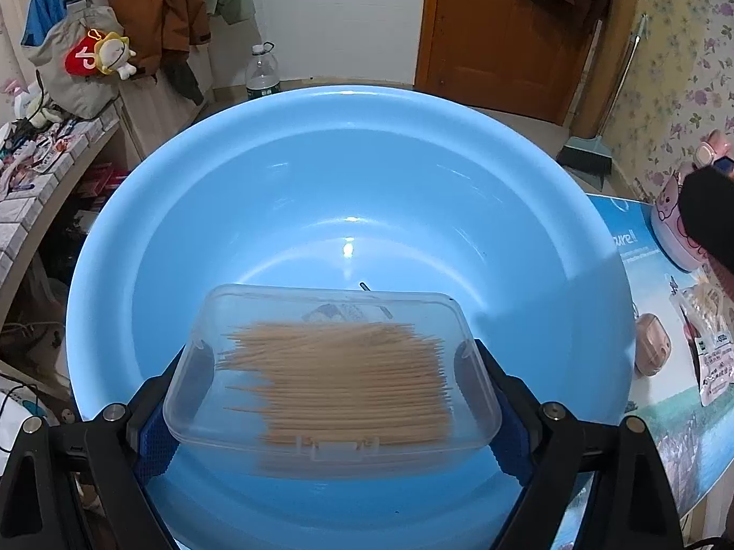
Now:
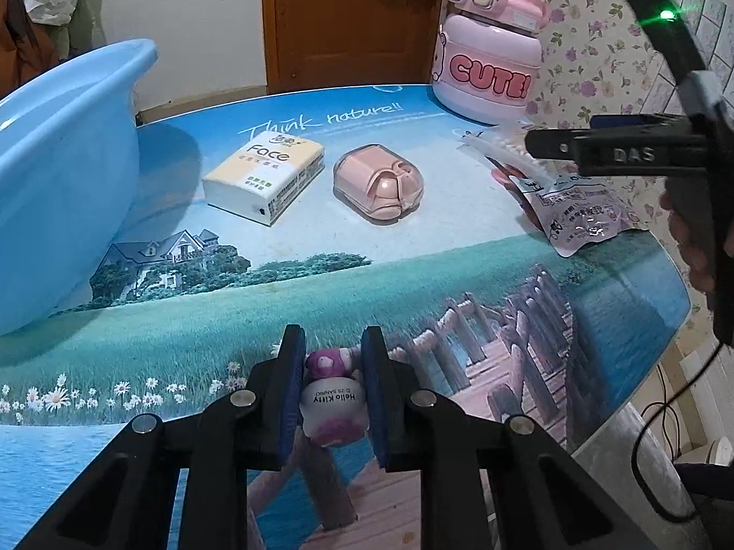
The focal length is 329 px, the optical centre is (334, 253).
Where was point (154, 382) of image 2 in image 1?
hidden
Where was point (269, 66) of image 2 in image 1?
[419, 68]
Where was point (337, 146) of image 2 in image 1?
hidden
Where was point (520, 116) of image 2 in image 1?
[700, 266]
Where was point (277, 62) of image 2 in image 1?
[428, 66]
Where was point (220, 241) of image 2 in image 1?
hidden
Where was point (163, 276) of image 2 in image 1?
hidden
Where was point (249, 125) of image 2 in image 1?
hidden
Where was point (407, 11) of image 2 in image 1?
[559, 46]
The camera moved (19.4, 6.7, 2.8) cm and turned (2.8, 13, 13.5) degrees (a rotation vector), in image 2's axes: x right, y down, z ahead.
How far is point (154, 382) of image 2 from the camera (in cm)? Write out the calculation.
Same point in image 1: hidden, so can't triangulate
Depth by eye ≈ 11.5 cm
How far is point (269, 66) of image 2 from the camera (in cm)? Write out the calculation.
Same point in image 1: (419, 68)
Lens distortion: too large to triangulate
Depth by eye ≈ 135.9 cm
